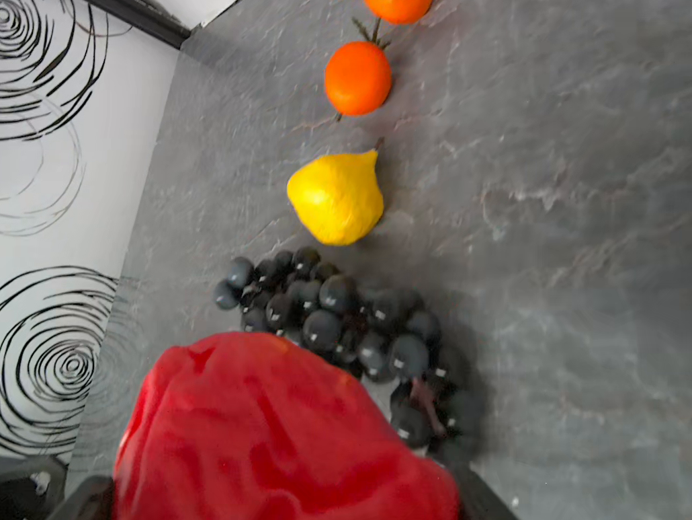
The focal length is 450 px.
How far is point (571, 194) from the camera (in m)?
0.192
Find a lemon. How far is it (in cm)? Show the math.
Location: (334, 194)
Endpoints: (330, 156), (341, 245)
Size in the image = sqrt((341 - 330)^2 + (245 - 156)^2) = 90 px
Real size ≈ 4.9 cm
Distance = focal length * real size / size in the image = 450 * 4.9 / 90 = 24.5 cm
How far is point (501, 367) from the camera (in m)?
0.199
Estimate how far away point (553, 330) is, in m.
0.185
